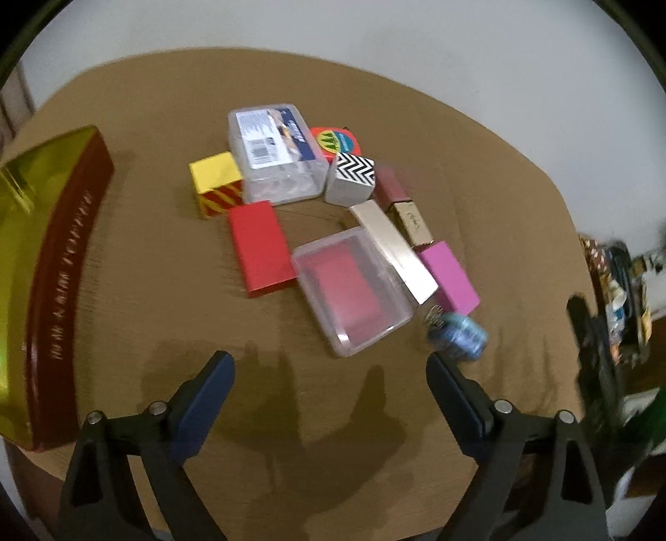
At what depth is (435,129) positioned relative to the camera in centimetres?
28.3

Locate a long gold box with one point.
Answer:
(393, 250)

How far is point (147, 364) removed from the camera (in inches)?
4.40

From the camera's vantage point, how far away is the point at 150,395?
0.11m

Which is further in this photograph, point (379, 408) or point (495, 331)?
point (495, 331)

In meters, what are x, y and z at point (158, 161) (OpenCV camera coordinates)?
(-0.142, -0.099, 0.159)

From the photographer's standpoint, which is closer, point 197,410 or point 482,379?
point 197,410

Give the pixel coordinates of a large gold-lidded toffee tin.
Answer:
(54, 266)

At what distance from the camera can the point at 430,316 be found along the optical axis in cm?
16.9

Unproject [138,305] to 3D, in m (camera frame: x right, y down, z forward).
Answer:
(-0.114, 0.014, 0.121)

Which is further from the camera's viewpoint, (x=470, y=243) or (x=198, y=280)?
(x=470, y=243)

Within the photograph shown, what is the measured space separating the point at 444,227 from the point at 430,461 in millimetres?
185

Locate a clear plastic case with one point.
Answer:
(352, 287)

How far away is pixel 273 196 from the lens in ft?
0.54

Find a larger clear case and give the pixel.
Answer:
[277, 154]

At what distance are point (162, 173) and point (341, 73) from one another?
31.0 centimetres

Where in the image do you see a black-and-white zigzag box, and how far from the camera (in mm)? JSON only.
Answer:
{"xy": [352, 179], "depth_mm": 169}

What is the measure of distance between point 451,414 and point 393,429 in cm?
7.3

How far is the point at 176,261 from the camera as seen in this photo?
0.14 m

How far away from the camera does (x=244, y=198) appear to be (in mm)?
157

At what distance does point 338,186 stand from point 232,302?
10.4 cm

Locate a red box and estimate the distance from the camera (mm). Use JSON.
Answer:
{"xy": [260, 248], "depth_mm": 149}

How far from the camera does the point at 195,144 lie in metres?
0.17
